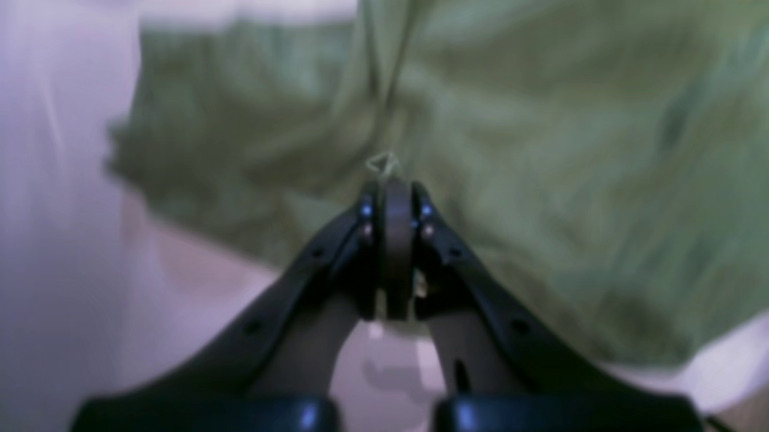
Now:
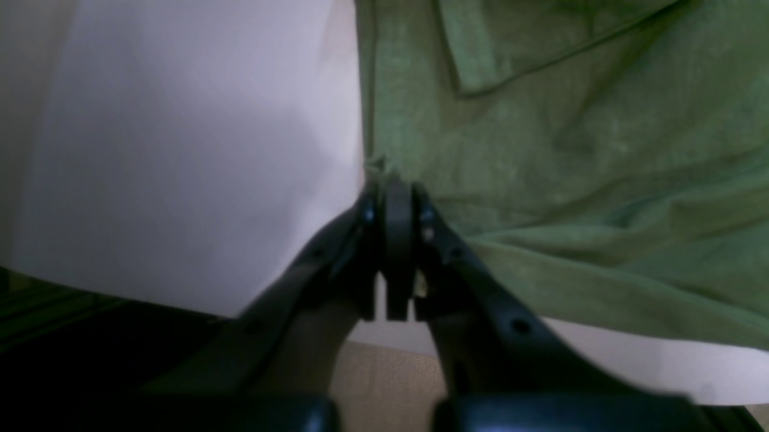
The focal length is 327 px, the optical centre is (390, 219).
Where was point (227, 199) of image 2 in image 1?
[42, 407]
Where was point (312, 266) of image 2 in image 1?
on the gripper
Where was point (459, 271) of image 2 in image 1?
on the gripper
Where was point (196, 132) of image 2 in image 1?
[0, 351]
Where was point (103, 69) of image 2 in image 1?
out of view
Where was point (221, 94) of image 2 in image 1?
[17, 312]
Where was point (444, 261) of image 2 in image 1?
on the gripper
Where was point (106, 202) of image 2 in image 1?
out of view
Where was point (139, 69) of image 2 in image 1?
out of view
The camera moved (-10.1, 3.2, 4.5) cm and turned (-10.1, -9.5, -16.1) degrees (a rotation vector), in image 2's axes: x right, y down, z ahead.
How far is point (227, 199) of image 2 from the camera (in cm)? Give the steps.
Match in image 1: (42, 407)
Lens distortion: too large to triangulate
Depth by eye ≈ 20.3 cm
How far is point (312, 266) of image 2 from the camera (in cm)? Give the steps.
Match in image 1: it moves with the camera, so can't triangulate
Depth by eye ≈ 7.8 cm
